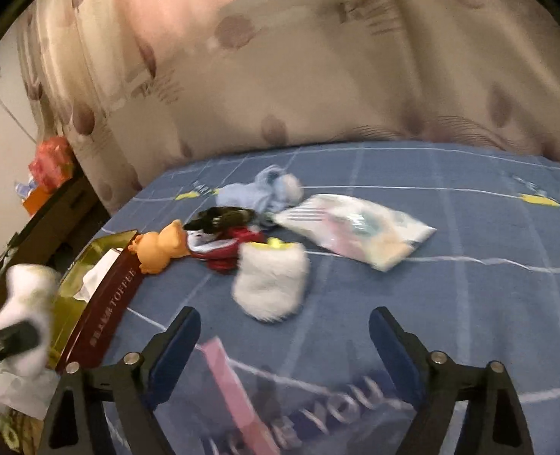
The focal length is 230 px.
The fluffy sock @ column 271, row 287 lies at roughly 173 millimeters from the camera.
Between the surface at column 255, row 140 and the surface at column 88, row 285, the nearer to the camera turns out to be the surface at column 88, row 285.
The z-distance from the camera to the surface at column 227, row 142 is 509 millimeters.
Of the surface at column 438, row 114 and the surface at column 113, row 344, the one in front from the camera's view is the surface at column 113, row 344.
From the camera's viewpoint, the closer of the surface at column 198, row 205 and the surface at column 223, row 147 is the surface at column 198, row 205.
